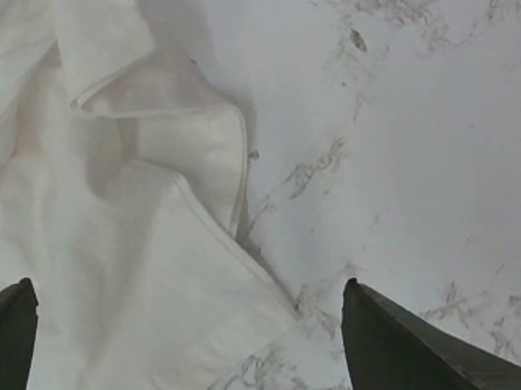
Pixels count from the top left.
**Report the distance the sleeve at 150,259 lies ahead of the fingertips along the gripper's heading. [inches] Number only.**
4.3

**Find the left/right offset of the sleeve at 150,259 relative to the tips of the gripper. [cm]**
left 2.1

